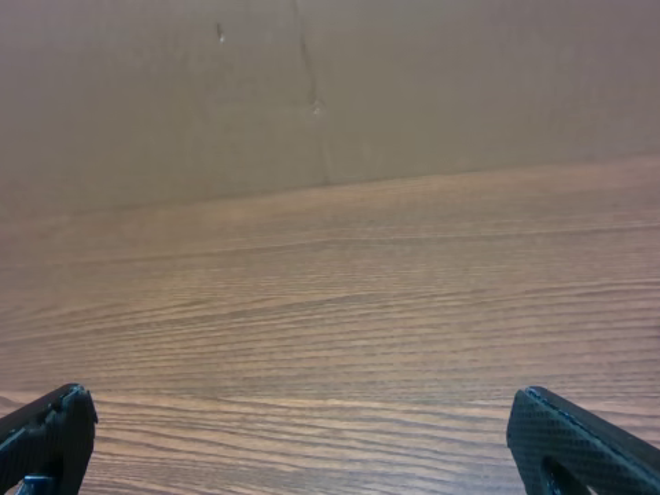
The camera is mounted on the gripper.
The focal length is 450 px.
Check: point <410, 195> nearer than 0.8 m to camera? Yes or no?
Yes
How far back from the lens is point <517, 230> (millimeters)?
463
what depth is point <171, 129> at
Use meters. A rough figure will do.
0.62
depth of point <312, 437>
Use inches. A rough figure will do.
11
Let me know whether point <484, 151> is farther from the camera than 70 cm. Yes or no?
No
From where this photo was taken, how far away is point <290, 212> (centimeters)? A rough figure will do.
58
